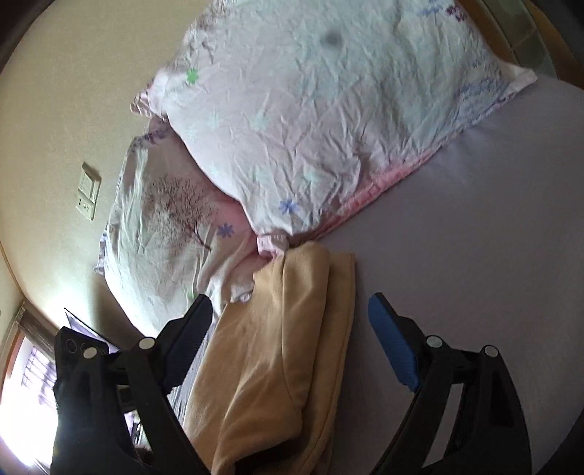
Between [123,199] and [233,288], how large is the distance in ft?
0.848

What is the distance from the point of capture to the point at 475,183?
0.486 feet

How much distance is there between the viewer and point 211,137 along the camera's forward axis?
232 millimetres

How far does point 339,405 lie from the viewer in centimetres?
13.7

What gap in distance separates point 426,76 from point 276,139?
0.168 m

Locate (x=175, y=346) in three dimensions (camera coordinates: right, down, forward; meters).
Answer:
(-0.044, 0.041, 0.071)

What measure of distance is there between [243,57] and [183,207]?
230mm

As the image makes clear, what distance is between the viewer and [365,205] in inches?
10.46

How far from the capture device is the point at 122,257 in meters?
0.356

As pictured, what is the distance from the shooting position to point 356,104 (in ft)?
0.572

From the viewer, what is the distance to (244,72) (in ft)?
0.572

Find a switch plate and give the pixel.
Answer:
[91, 194]

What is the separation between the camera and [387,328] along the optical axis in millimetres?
86

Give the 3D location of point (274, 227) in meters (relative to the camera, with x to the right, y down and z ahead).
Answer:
(-0.020, -0.016, 0.295)

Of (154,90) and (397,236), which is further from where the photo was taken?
(154,90)

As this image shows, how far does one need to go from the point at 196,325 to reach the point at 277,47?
229 mm

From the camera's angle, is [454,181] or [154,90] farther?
[154,90]

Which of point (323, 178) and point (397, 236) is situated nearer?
point (397, 236)
